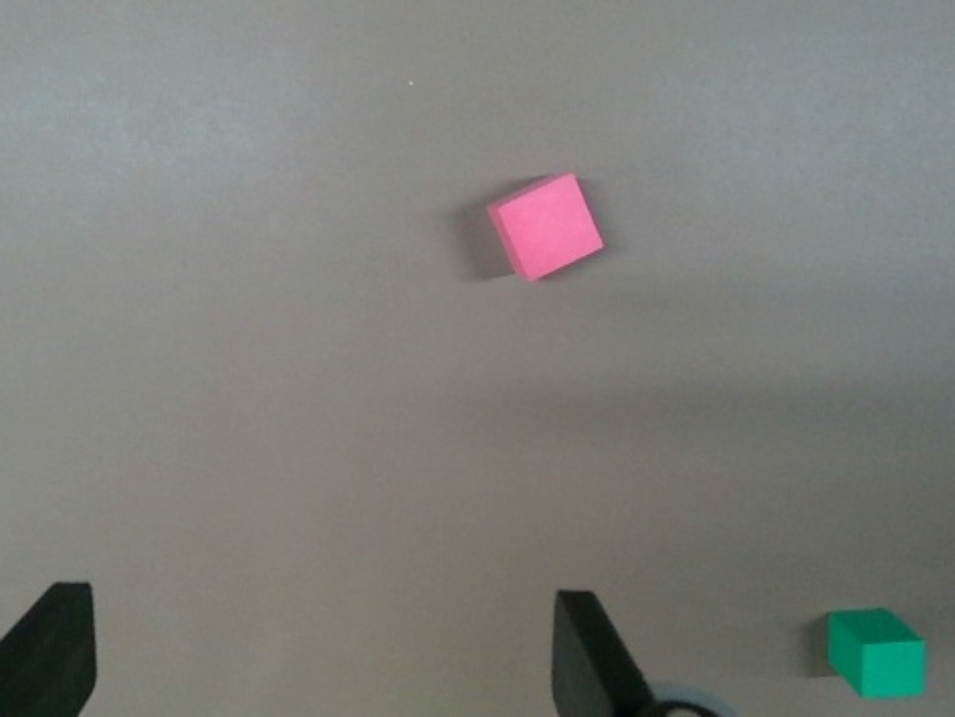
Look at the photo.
pre-approach gripper alignment for the pink cube	13.4 centimeters to the right and 10.8 centimeters up.
the pink cube forward separation from the jaw tips along the gripper's axis	41.0 centimeters.
